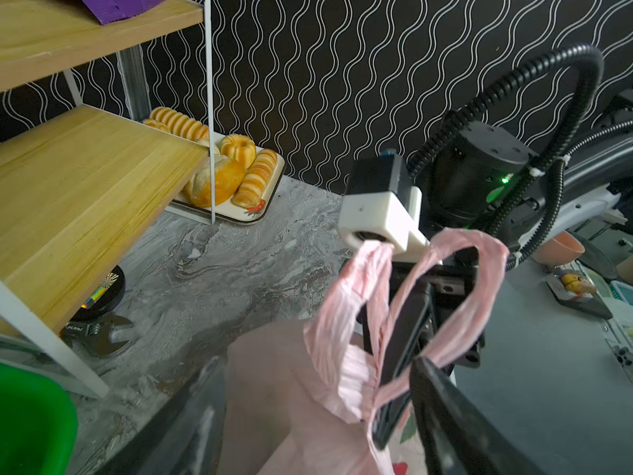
<question>What depth would a depth sensor at the camera report for the surface at 429,328?
A) 18.0 cm
B) 27.0 cm
C) 40.4 cm</question>
<answer>A)</answer>
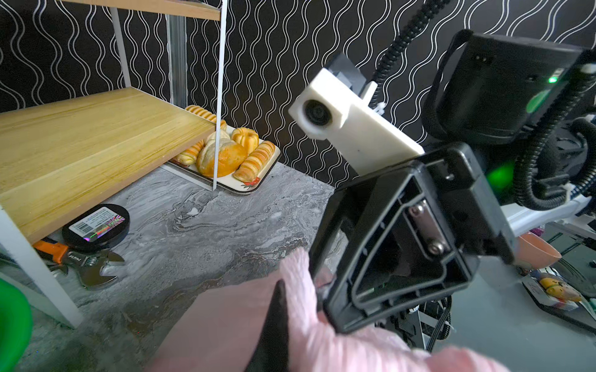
<question>What depth would a depth sensor at the camera report for the surface at 63,25?
A) 61.6 cm
B) 41.0 cm
C) 92.6 cm</question>
<answer>B)</answer>
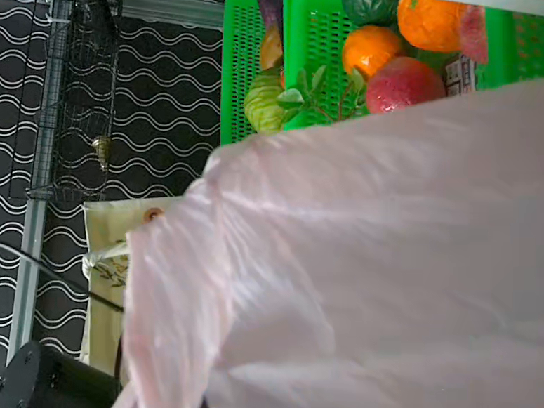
<question>What depth would a depth sensor at the camera report for the surface at 300,108?
A) 49.5 cm
B) 95.6 cm</question>
<answer>A)</answer>
